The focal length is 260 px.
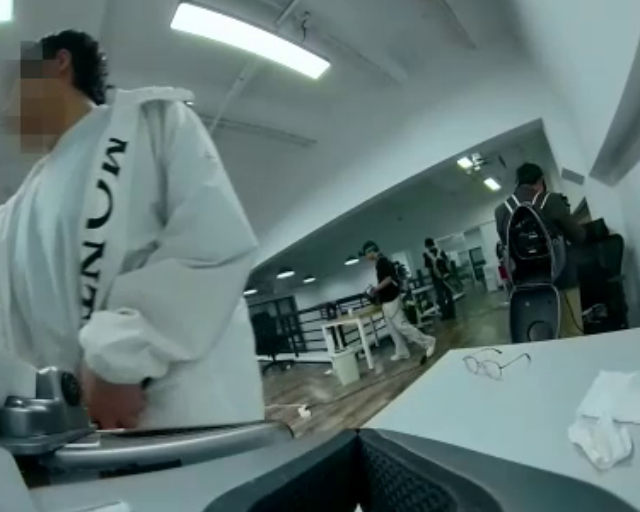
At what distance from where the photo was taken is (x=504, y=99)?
1822 mm

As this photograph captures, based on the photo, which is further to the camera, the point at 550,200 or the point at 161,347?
the point at 550,200

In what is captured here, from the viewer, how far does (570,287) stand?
0.968 metres

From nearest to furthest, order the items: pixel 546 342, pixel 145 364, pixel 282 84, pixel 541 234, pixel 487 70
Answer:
pixel 145 364 → pixel 546 342 → pixel 541 234 → pixel 487 70 → pixel 282 84

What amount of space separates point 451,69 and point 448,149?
859 millimetres

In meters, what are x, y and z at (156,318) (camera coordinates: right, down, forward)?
(-0.208, 0.071, 0.299)

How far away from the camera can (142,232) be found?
0.353 metres

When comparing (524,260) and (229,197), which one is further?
(524,260)

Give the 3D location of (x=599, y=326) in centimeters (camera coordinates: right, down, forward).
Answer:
(159.6, 34.8, 93.3)

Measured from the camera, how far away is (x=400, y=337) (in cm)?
286.7

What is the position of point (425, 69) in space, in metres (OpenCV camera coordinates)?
(1.025, -2.015, 2.343)

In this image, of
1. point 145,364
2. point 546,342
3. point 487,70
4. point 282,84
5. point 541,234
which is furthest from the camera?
point 282,84

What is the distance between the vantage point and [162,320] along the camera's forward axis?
30.2 cm

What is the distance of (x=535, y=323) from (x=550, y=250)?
407 millimetres

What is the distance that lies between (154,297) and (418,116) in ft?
9.496

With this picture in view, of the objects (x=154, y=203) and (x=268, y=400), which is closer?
(x=154, y=203)

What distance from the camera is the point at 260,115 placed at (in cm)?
290.1

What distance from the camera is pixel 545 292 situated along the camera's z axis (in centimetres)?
102.4

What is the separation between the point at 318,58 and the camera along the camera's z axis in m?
1.776

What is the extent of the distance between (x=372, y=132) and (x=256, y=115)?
134.0 cm

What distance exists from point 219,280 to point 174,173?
0.168 m

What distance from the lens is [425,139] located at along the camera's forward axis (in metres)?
2.427

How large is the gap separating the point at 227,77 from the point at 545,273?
302.9 centimetres
